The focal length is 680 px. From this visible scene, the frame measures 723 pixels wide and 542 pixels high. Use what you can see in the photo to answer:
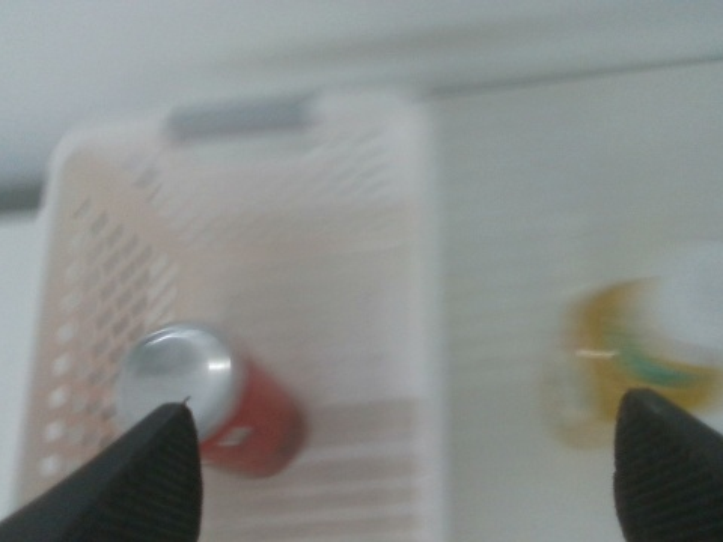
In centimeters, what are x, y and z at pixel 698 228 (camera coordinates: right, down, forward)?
(22.1, -2.8, 44.0)

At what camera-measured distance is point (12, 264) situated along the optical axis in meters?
0.512

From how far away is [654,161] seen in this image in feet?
1.513

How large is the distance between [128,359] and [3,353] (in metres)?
0.221

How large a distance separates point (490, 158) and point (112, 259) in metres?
0.260

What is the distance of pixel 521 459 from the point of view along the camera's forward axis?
0.409 m

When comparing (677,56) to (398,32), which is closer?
(398,32)

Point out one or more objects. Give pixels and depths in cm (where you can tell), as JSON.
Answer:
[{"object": "can", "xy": [213, 404], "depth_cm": 31.0}, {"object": "blurred yellow bottle", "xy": [642, 362]}, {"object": "dustbin", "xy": [386, 226], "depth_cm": 46.8}]

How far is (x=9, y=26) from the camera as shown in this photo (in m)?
0.413

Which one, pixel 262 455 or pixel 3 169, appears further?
pixel 3 169

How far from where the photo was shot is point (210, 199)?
0.425 m

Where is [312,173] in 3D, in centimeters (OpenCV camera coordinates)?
(-2.9, -5.7, 40.4)

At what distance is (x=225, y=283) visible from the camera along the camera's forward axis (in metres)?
0.471

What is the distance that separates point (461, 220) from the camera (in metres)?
0.470

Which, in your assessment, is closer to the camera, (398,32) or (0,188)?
(398,32)

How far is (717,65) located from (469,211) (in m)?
0.206

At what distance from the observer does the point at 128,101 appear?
1.602 feet

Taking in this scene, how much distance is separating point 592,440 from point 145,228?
0.304 metres
